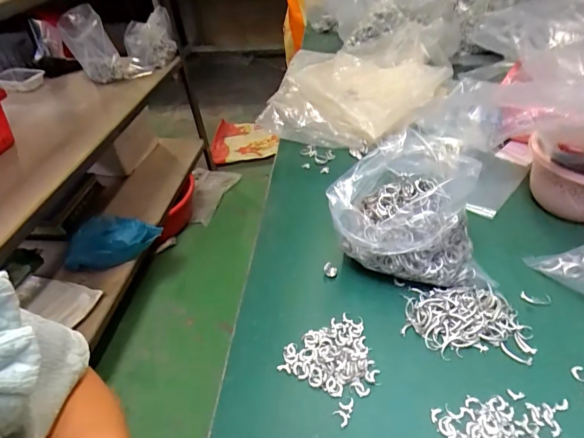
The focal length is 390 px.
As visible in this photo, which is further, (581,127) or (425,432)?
(581,127)

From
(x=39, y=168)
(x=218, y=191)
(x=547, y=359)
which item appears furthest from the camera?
(x=218, y=191)

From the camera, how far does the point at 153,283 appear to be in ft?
4.859

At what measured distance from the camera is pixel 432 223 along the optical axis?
0.412 meters

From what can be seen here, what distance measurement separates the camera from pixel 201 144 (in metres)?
1.770

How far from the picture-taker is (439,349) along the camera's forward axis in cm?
39.5

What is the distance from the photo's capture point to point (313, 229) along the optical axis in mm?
534

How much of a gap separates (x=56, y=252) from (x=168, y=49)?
79.8 centimetres

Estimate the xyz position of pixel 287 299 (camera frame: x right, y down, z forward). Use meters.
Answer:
(-0.005, 0.095, 0.452)

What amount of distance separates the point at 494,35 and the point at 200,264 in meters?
1.215

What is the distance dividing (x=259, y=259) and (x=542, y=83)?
481mm

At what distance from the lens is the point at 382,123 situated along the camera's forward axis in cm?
67.1

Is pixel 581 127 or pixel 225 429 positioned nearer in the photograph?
pixel 225 429

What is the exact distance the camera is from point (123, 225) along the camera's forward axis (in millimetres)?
1218

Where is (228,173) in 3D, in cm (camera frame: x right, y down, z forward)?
(-30.4, -22.0, 184.6)

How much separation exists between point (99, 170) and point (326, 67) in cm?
115.9

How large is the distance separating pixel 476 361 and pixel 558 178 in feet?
0.856

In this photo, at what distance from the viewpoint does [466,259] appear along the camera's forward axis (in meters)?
0.452

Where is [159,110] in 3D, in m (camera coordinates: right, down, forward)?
(-0.814, -0.666, 2.374)

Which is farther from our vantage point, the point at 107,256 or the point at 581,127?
the point at 107,256

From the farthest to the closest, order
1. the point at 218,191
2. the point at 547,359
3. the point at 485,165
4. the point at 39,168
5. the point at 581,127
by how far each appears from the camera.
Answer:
the point at 218,191
the point at 39,168
the point at 485,165
the point at 581,127
the point at 547,359

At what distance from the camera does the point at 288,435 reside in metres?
0.343

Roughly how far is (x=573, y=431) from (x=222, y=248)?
1337mm
